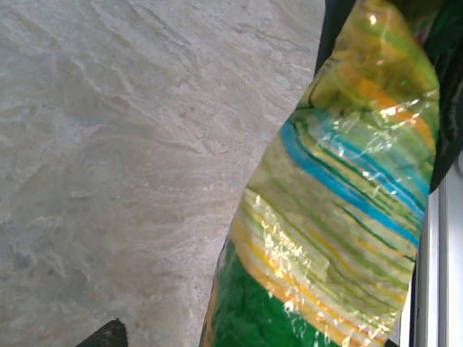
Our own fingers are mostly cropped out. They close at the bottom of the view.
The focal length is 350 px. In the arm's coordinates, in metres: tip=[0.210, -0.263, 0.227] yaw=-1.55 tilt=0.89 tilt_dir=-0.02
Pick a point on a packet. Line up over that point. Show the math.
Packet: pixel (331, 234)
Where the gripper would land: (235, 338)
Offset right in the image ~ 0.016 m
Offset up in the image ~ 0.017 m
Image right, in the arm's axes = (cos(yaw), sin(yaw)) = (cos(-1.55), sin(-1.55)) = (0.021, -1.000)
Image up, in the arm's axes = (-sin(yaw), cos(yaw)) = (1.000, 0.021)
Move = offset right * image right + offset up * image up = 0.016 * (0.021, -1.000) + 0.017 * (1.000, 0.021) = (0.017, -0.016) m
Target = tip + move = (0.210, -0.263) + (0.017, -0.016) = (0.227, -0.279) m
Distance to move = sqrt(0.017**2 + (-0.016)**2) = 0.023 m
Already lined up (within 0.02 m)? 0.023 >= 0.02, so no
